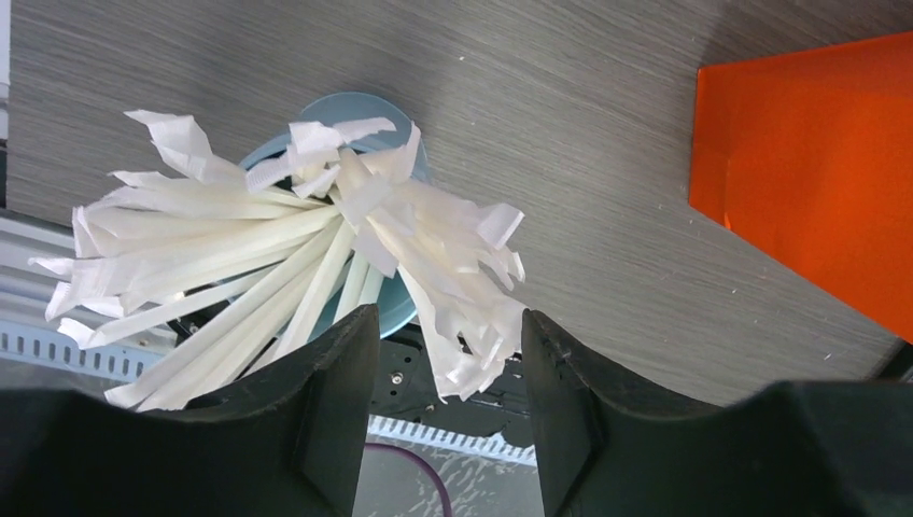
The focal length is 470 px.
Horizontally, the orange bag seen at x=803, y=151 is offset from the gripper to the right.
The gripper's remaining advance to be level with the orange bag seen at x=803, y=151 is 13.2 cm.
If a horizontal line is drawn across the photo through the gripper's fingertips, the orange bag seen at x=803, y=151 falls above it.
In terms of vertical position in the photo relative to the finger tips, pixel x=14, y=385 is further down.
